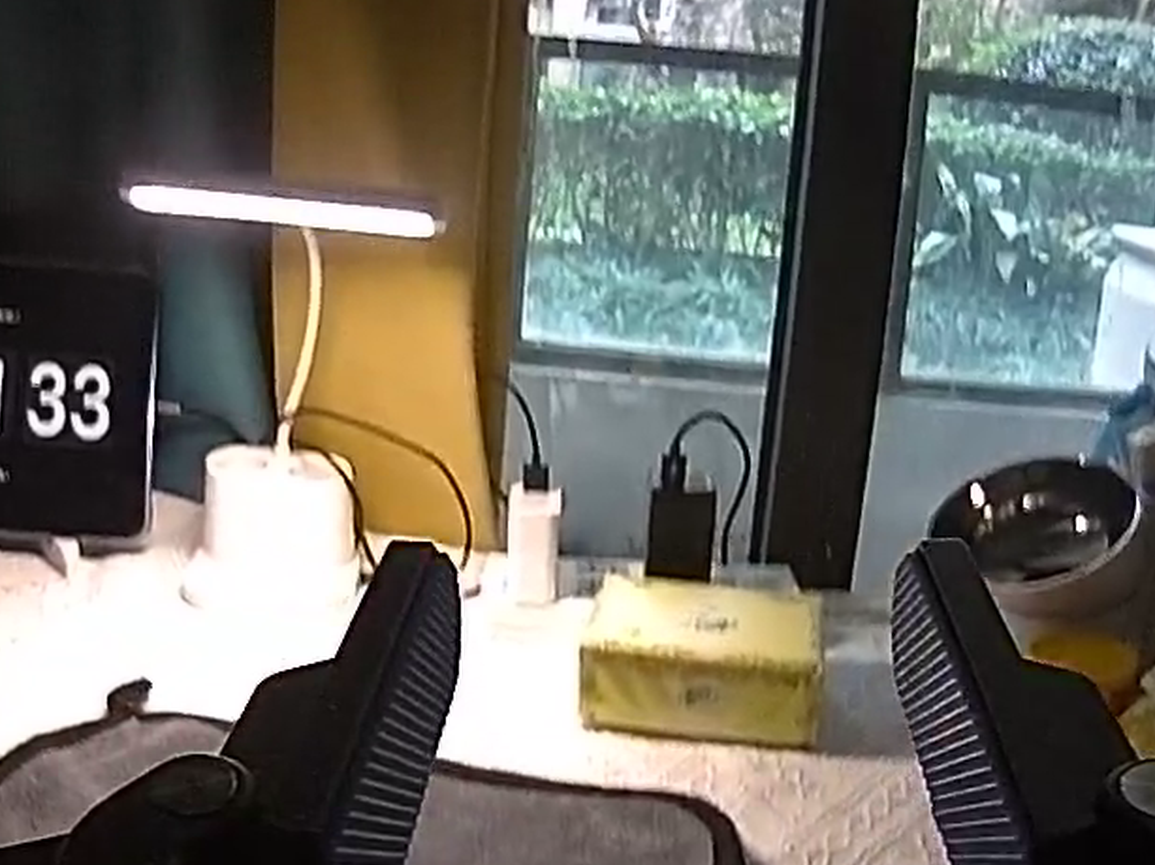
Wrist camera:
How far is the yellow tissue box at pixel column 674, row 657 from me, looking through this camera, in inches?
about 21.2 inches
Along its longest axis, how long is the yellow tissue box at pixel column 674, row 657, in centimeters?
about 11.7 centimeters
